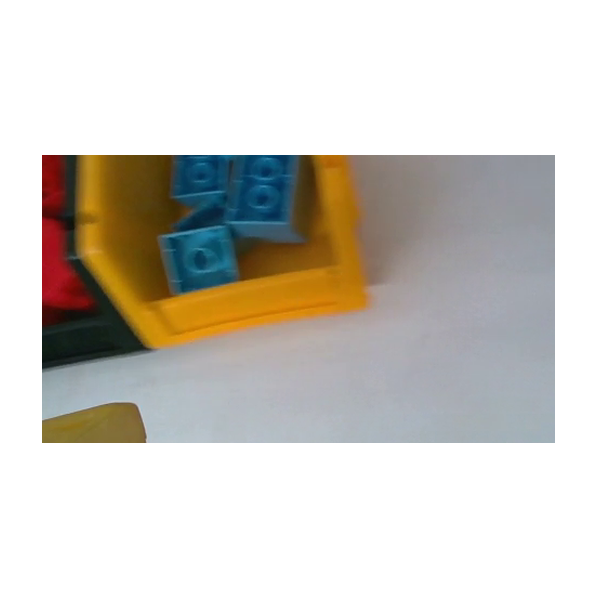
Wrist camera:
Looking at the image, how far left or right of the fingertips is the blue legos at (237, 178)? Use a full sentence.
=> The lateral move that lines the hand up with the blue legos at (237, 178) is 6.1 cm to the left.
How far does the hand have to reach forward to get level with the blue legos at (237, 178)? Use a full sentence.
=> Measured along the approach axis, the fingertips are short of the blue legos at (237, 178) by 15.1 cm.
